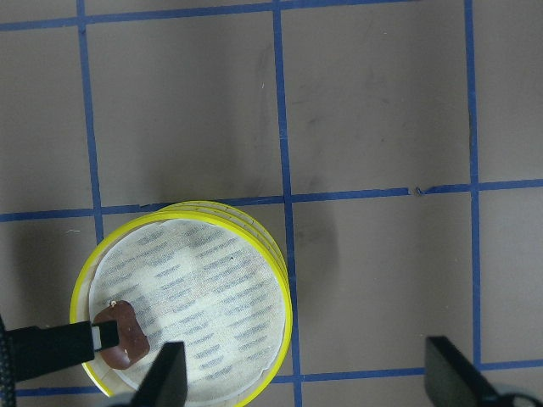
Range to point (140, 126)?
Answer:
About 0.499 m.
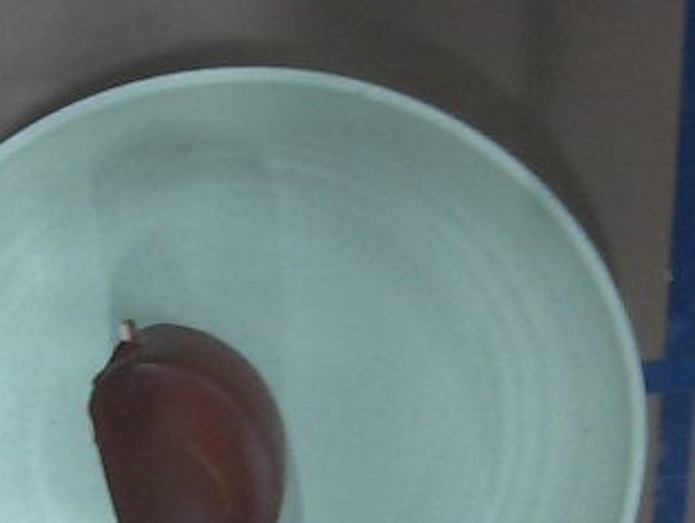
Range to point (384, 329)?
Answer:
About 0.269 m.
